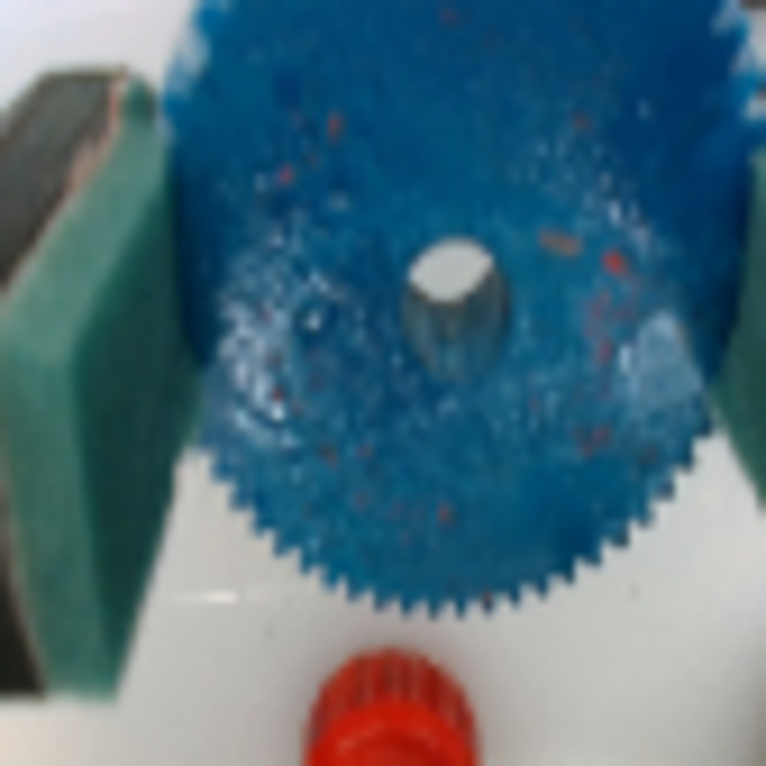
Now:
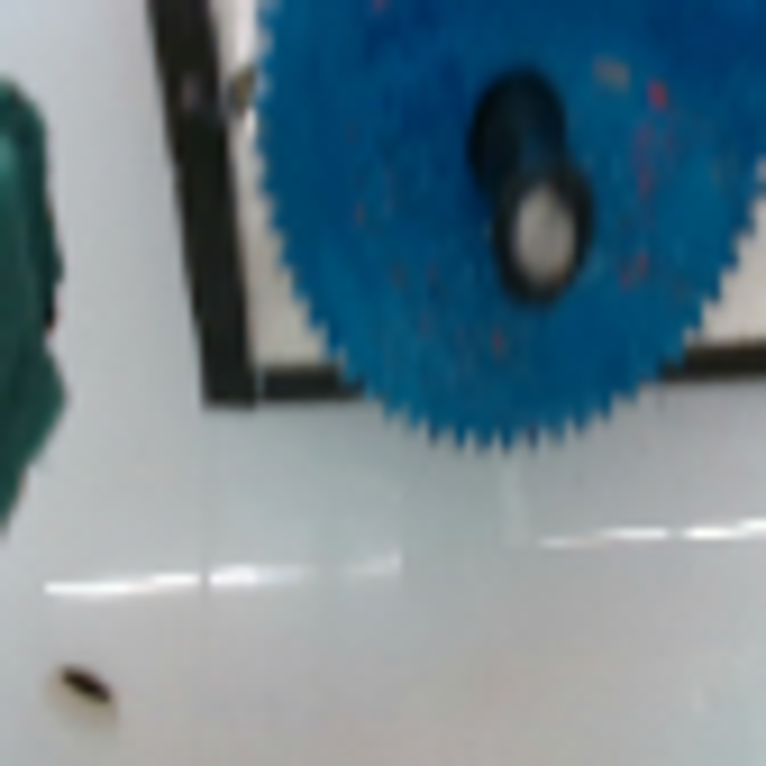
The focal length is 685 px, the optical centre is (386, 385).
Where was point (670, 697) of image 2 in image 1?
[710, 674]
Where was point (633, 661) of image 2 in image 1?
[675, 637]
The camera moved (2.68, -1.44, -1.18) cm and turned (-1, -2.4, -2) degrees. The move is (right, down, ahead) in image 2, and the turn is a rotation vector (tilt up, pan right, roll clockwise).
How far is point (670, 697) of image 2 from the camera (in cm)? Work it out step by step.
In image 1: (710, 674)
Lens distortion: too large to triangulate
Depth by eye: about 32.9 cm
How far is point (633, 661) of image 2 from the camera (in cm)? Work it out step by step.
In image 1: (675, 637)
Lens distortion: too large to triangulate
Depth by eye: about 32.3 cm
